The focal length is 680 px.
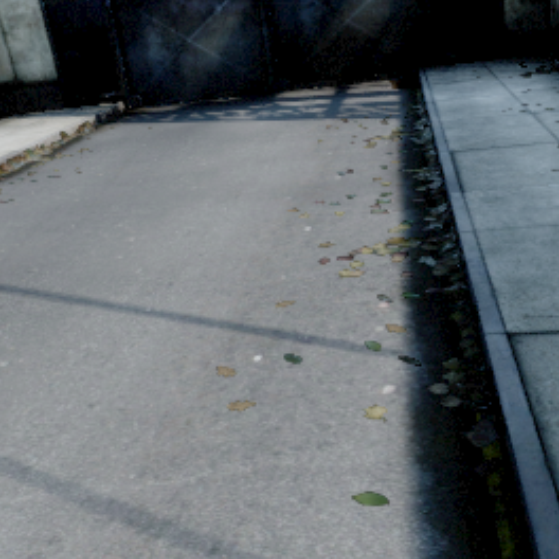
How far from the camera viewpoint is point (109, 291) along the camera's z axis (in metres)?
6.41

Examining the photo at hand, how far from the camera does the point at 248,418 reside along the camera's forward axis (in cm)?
420

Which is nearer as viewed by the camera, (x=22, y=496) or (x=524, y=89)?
(x=22, y=496)

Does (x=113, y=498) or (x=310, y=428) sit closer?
(x=113, y=498)

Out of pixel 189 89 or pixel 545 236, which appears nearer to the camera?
pixel 545 236

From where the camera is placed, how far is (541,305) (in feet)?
14.9

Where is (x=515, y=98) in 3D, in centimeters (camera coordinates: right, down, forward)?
(400, -307, 1118)

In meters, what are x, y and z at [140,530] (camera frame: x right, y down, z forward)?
(-0.68, 1.25, 3.46)

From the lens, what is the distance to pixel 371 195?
7981 mm

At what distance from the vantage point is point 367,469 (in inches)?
142

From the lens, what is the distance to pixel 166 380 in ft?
15.6

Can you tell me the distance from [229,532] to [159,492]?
54 cm

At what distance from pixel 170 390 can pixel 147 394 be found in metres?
0.16

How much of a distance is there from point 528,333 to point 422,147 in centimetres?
604

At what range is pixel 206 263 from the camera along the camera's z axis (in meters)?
6.70

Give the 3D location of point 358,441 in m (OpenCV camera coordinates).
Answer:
(0.45, 0.91, 3.83)

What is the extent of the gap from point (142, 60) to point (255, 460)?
50.0 feet

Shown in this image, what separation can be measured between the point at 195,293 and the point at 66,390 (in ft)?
5.22

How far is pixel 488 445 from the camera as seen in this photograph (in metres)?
3.60

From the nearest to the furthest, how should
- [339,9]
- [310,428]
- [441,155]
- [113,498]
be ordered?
[113,498] < [310,428] < [441,155] < [339,9]

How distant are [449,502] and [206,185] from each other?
688 cm

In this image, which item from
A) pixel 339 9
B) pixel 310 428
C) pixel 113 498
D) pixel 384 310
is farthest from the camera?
pixel 339 9

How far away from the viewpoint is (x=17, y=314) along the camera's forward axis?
6.20m
